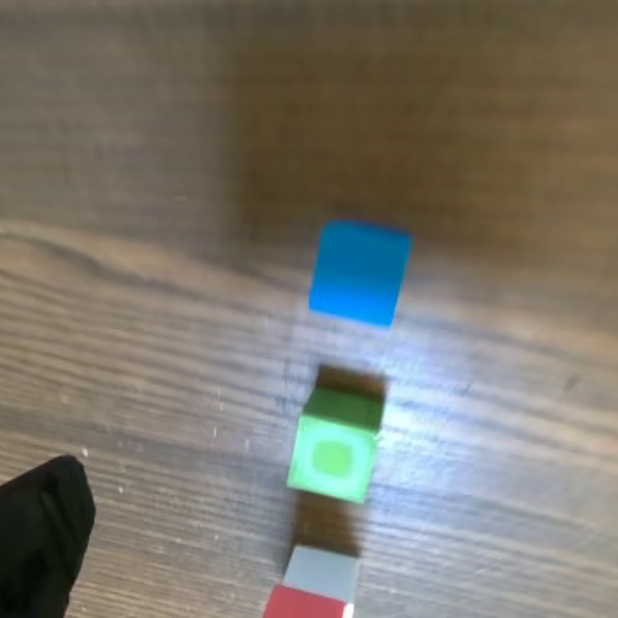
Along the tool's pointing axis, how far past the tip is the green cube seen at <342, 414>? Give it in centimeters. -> 7.3 centimeters in the pointing direction.
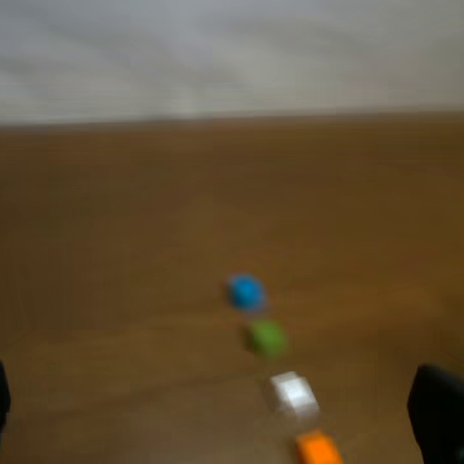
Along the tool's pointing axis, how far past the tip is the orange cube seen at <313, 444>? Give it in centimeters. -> 19.5 centimeters in the pointing direction.
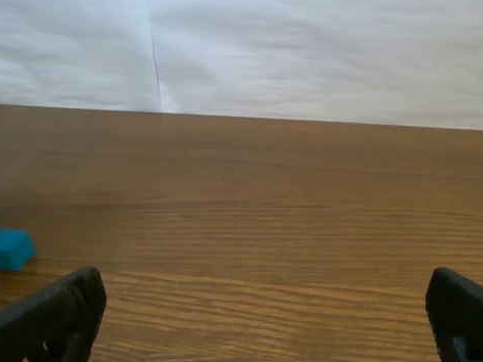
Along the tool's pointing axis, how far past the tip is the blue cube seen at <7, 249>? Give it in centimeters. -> 16.0 centimeters in the pointing direction.
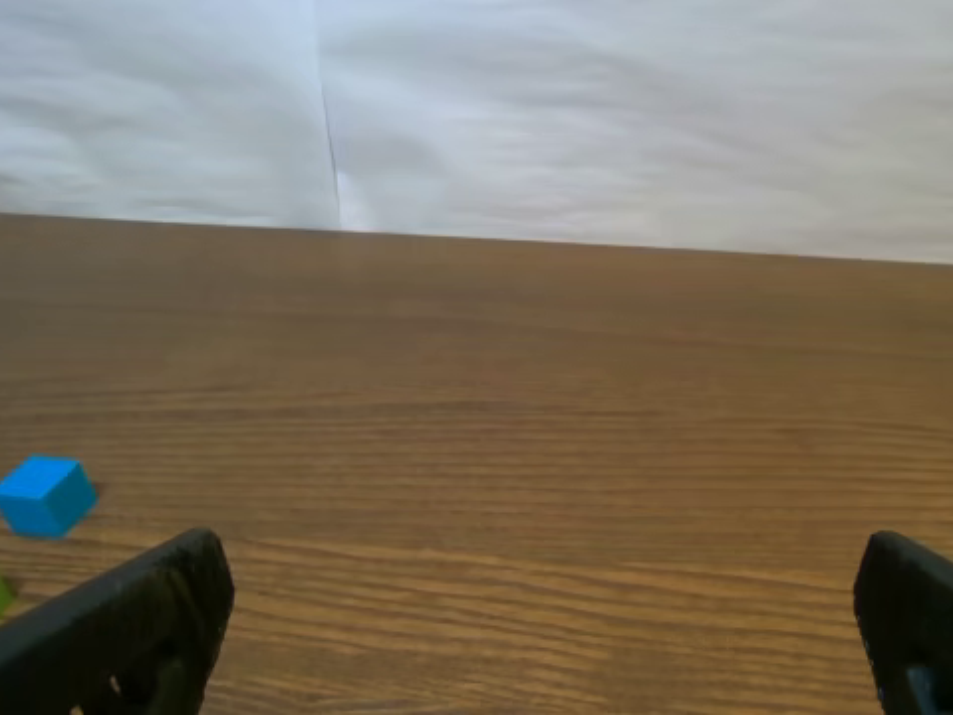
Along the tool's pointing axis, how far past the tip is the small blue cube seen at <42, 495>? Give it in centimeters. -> 16.0 centimeters in the pointing direction.
